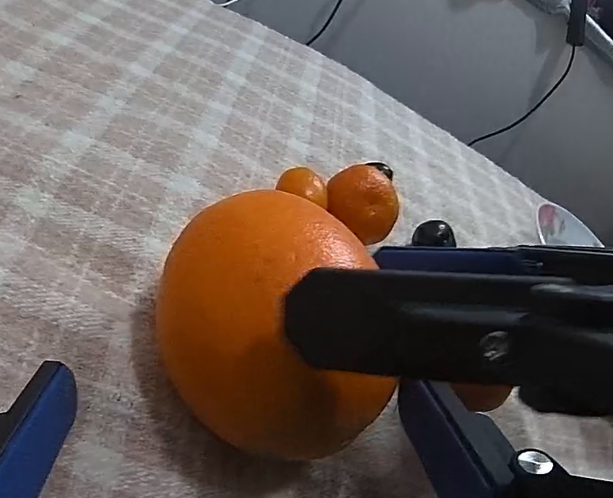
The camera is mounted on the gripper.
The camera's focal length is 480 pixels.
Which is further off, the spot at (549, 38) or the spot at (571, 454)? The spot at (549, 38)
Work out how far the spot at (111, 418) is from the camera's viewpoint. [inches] Around 4.5 inches
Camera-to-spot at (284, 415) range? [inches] Around 3.9 inches
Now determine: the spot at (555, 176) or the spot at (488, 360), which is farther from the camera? The spot at (555, 176)
